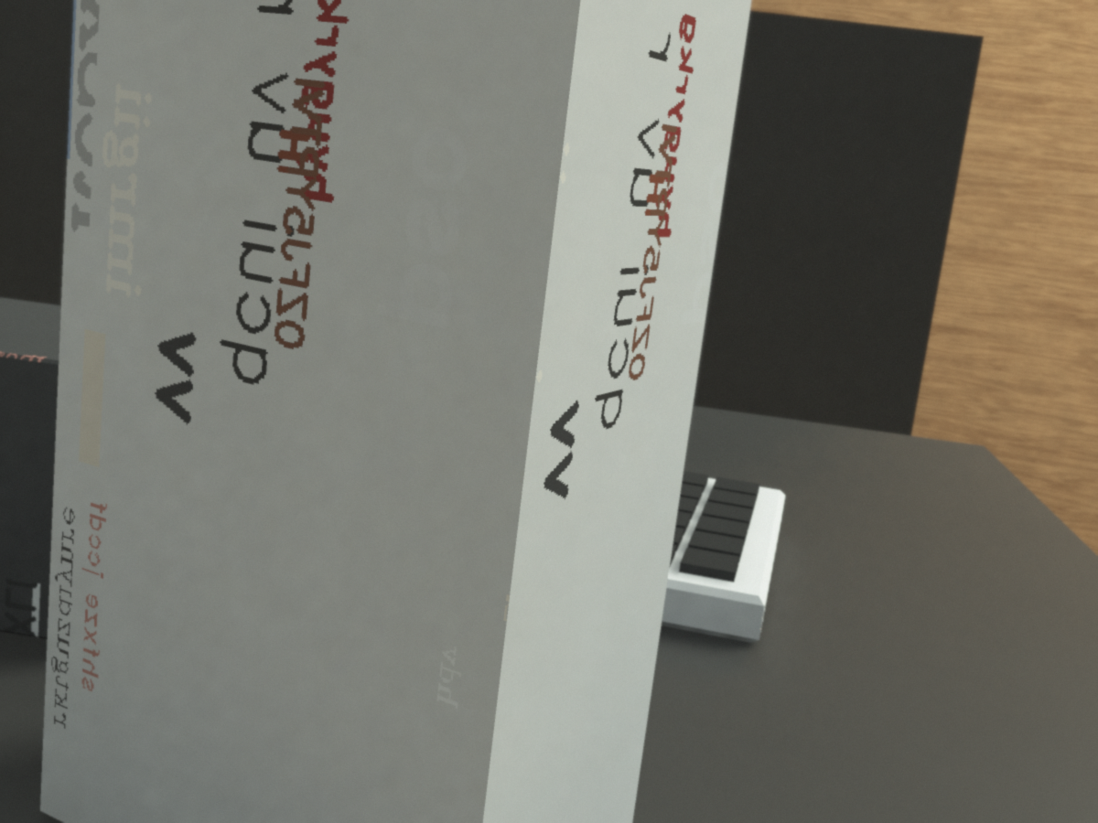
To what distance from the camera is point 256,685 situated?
0.661ft

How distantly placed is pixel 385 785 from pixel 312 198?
87 millimetres

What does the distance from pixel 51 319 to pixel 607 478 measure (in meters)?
0.205

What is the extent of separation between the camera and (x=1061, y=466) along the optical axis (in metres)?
3.098

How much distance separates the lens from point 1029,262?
10.001ft

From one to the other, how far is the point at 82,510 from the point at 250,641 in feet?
0.132

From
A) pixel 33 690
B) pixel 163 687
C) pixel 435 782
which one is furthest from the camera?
pixel 33 690

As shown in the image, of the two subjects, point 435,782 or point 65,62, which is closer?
point 435,782

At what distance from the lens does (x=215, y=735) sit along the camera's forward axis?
0.680 ft

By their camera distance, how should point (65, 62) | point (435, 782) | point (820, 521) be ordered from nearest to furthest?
point (435, 782) → point (820, 521) → point (65, 62)

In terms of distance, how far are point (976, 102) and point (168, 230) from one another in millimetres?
3107

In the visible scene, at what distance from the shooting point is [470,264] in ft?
0.567

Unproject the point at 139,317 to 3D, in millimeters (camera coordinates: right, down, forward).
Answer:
(-65, -15, 204)

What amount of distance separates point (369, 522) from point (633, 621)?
56 millimetres

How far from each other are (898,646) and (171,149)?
259mm

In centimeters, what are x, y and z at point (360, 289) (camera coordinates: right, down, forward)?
(-2.7, -1.7, 18.2)

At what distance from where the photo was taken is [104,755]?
0.221m

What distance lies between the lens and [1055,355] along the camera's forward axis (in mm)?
3063

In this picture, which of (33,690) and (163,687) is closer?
(163,687)

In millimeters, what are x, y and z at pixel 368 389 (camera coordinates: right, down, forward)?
(-26, -3, 184)

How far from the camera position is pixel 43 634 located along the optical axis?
30.4cm

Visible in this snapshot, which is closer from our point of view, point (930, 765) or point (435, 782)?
point (435, 782)

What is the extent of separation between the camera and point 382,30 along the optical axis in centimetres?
17.5
